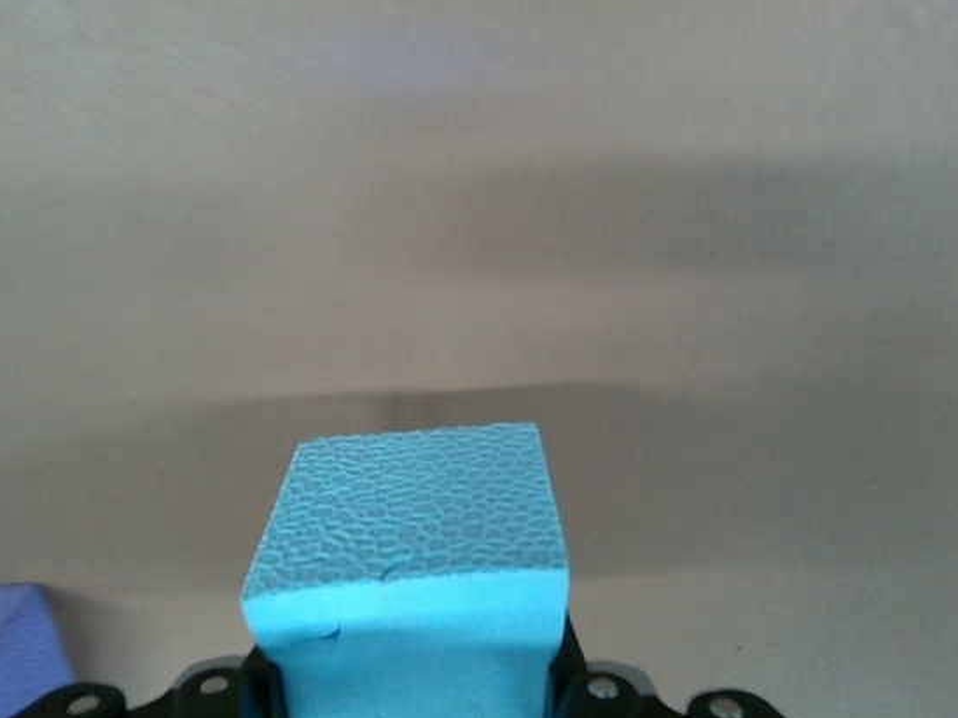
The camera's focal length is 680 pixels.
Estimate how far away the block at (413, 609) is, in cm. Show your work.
Physical span: about 5.6 cm
Edge pixels: (243, 609), (565, 609)
Span in the image = 565 - 243 = 322 px
Depth = focal length * physical span / span in the image = 680 * 5.6 / 322 = 11.8 cm
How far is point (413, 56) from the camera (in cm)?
18.0
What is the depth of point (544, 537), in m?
0.12
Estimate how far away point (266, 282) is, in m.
0.20
